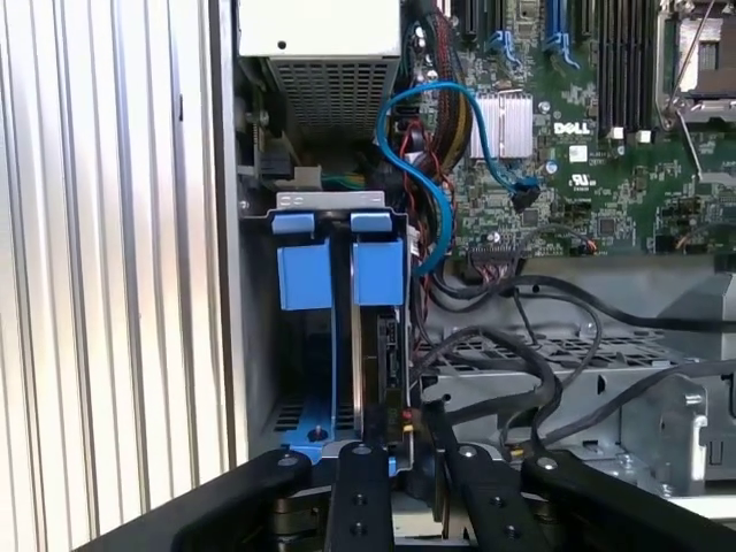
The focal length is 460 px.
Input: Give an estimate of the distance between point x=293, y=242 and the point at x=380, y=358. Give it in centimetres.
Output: 6.1 cm
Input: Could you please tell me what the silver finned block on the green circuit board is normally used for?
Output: It is a heat sink, normally used to draw heat away from a chip.
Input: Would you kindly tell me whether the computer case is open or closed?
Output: The computer case is open.
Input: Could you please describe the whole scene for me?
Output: A Dell computer lies with its insides exposed, showing a green circuit board, a bundle of wires, a blue cable and a bay with blue plastic parts. To the left is a ridged, silvery metal surface. Black gripper fingers reach in from the bottom of the view.
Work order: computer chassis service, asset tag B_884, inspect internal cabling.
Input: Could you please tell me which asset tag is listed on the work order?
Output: B_884
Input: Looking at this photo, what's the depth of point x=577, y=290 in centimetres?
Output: 34.2 cm
